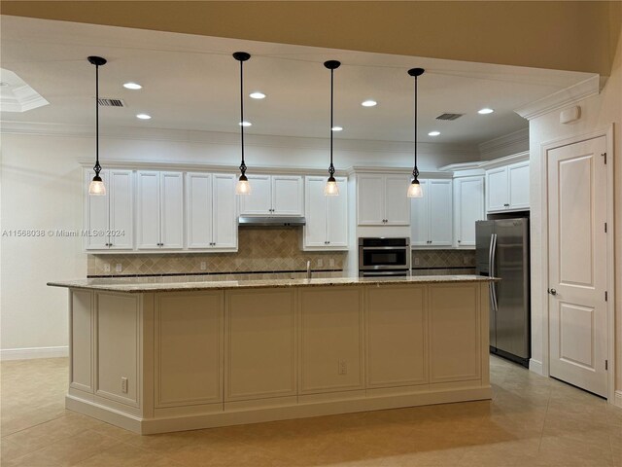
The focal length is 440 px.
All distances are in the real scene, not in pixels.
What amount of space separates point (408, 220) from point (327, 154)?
159 cm

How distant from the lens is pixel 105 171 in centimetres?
573

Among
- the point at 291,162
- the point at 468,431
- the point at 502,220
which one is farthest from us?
the point at 291,162

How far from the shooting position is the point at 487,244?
575cm

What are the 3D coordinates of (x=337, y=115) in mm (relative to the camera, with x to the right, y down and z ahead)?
(331, -1464, 5492)

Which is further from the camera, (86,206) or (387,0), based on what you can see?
(86,206)

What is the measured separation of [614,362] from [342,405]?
2494 mm

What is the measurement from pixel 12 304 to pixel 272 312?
410 cm

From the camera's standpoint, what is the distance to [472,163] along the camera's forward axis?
6480 millimetres

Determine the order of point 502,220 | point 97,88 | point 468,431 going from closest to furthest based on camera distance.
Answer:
point 468,431
point 97,88
point 502,220

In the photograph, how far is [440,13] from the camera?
365 cm

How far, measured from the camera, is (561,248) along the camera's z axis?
15.0 feet

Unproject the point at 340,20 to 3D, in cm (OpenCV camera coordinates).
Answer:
(23, -166, 346)

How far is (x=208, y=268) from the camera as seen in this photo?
20.7 ft

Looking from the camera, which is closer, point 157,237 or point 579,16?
point 579,16

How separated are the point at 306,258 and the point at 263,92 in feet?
9.01

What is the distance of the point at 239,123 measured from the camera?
5879mm

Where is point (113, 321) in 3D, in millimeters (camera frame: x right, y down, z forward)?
(-1621, 721, 3631)

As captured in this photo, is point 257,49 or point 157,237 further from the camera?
point 157,237

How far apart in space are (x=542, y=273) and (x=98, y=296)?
4.45 m

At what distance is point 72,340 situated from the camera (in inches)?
154

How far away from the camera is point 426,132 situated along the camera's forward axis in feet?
21.1

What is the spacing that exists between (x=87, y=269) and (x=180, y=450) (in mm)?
3609
